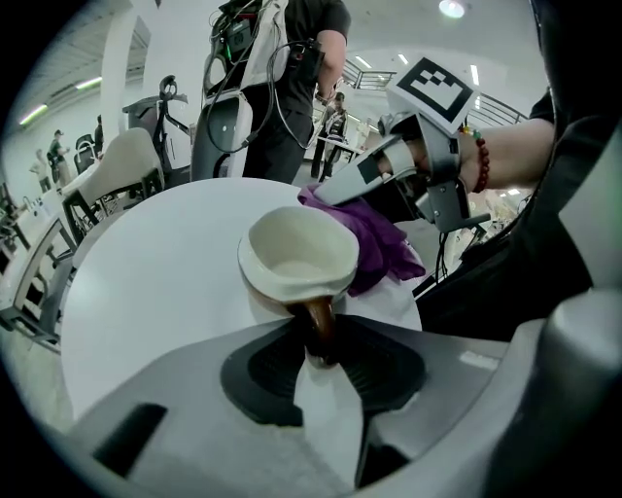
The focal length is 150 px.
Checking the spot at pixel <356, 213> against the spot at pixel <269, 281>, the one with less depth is the spot at pixel <269, 281>.
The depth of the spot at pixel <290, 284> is 9.4 centimetres.
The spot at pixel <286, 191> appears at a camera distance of 32.2 centimetres.
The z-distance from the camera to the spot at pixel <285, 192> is 31.8 centimetres.
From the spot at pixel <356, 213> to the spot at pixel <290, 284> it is 9.8 centimetres.
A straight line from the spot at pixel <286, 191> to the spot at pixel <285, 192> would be 0.6 centimetres long.
